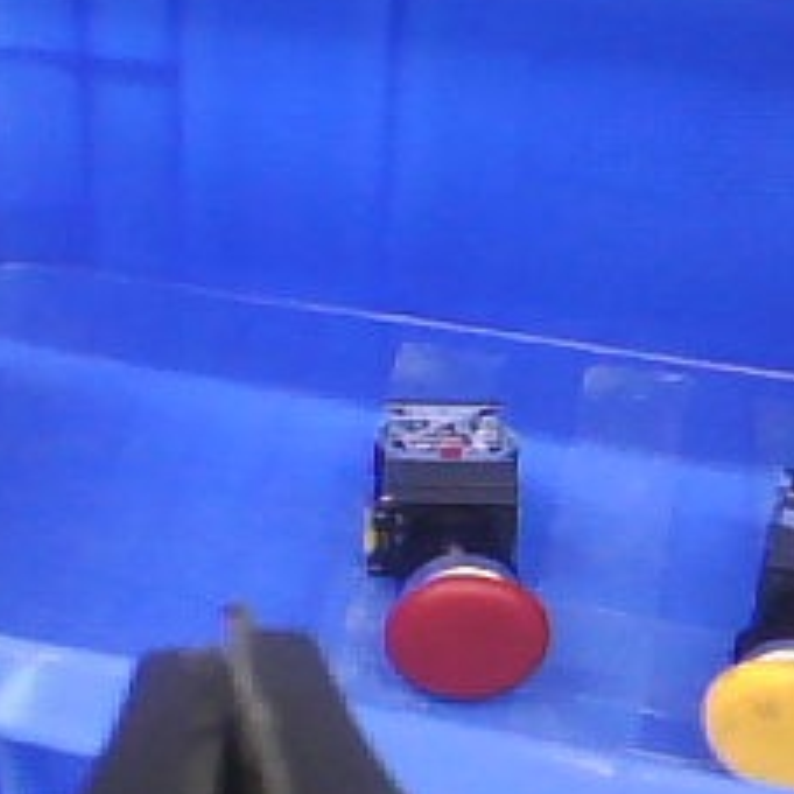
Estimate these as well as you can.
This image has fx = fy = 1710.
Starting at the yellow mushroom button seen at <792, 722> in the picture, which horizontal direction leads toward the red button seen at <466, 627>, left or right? left
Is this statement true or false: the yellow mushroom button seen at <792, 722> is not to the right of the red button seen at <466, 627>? false
